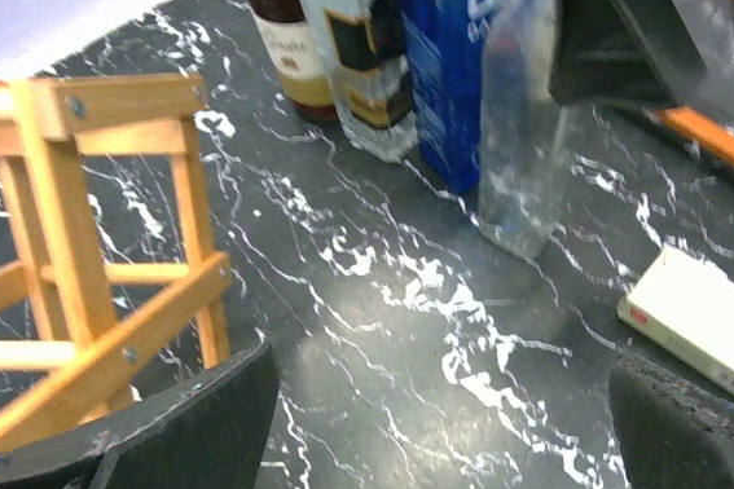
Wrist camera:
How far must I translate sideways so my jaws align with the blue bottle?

Right: 0.5cm

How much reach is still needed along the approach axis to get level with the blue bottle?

23.7cm

